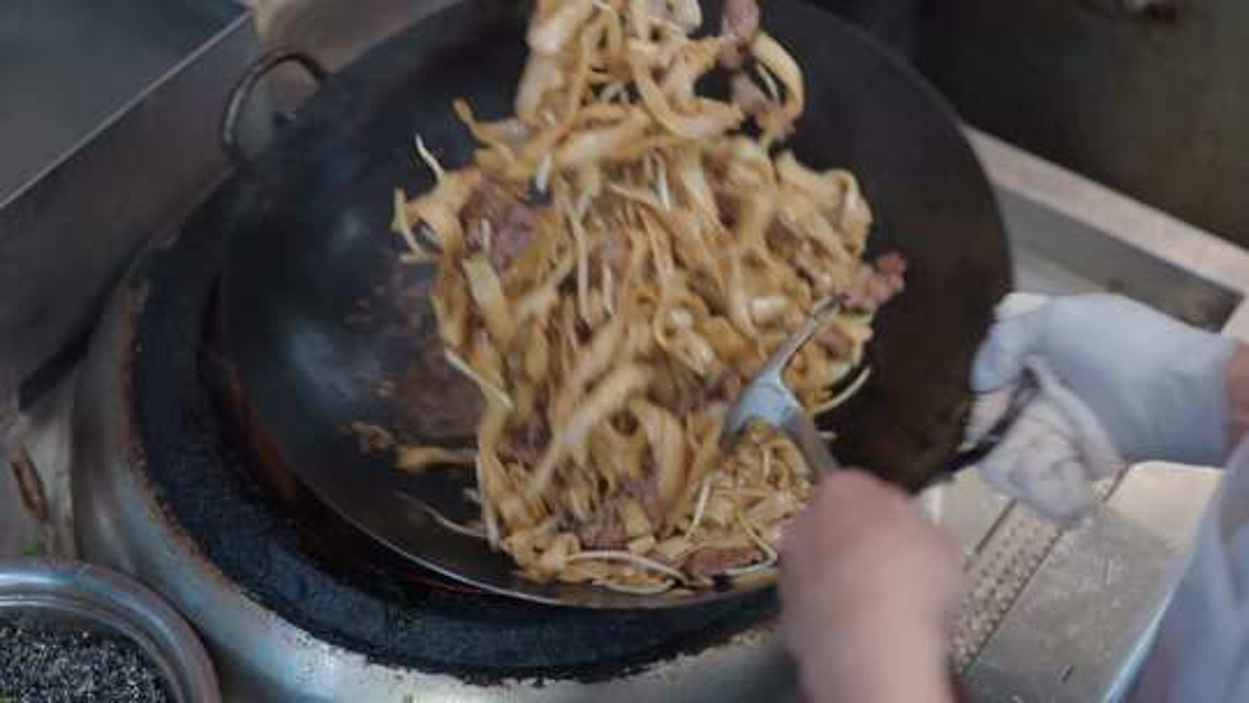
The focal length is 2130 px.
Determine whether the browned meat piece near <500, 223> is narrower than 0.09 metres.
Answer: yes
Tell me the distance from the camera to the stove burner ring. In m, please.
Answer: Around 1.18 metres.
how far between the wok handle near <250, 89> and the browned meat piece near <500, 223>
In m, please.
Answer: That's roughly 0.17 metres.
